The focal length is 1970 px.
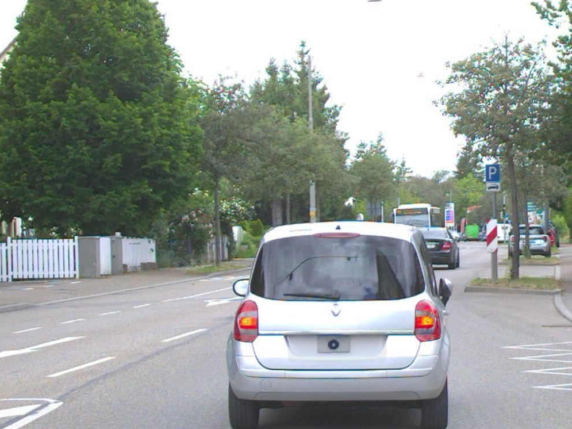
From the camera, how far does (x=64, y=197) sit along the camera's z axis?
65.3 metres

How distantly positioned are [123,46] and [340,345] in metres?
53.4

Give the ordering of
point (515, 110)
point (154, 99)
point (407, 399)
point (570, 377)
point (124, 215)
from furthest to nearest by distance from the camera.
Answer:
1. point (154, 99)
2. point (124, 215)
3. point (515, 110)
4. point (570, 377)
5. point (407, 399)

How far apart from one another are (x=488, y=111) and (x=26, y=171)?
85.1ft

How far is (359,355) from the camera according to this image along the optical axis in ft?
45.3

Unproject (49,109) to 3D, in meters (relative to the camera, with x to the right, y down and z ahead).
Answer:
(-7.72, -3.41, 65.02)

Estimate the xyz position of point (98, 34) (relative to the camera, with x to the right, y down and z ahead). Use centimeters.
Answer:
(-635, -604, 6714)

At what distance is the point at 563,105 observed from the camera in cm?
4421

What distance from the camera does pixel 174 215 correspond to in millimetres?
72831

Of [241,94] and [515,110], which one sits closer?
[515,110]

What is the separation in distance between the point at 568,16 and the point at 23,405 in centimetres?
2951

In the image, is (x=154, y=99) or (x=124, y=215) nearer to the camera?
(x=124, y=215)

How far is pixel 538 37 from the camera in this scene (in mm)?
45027

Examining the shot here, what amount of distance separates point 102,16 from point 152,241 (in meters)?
8.39

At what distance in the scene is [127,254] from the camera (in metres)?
65.7

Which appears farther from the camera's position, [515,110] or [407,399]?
[515,110]

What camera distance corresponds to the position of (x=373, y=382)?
13755 millimetres

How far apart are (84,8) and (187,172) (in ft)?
22.6

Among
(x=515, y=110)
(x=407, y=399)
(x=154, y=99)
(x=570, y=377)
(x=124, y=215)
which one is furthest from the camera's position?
(x=154, y=99)

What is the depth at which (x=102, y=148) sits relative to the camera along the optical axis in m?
64.5

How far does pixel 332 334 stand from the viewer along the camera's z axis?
1382 cm

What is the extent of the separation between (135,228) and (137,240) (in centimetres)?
114

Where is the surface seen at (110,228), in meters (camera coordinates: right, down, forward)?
(-5.96, 0.47, 67.53)
